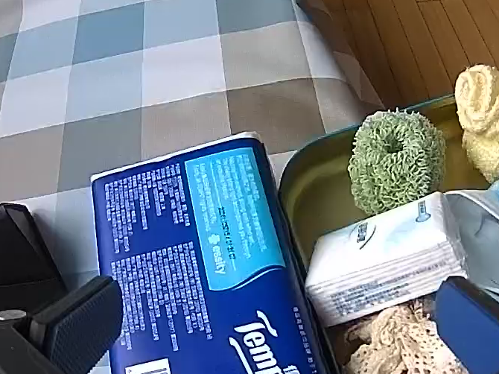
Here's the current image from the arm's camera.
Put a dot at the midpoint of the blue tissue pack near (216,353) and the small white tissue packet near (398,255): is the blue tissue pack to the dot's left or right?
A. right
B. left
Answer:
B
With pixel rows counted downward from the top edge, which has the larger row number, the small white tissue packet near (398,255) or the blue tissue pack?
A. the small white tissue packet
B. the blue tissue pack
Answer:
B
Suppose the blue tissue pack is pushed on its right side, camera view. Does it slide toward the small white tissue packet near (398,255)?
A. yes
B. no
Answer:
B
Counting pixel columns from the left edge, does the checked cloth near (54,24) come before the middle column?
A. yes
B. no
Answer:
A
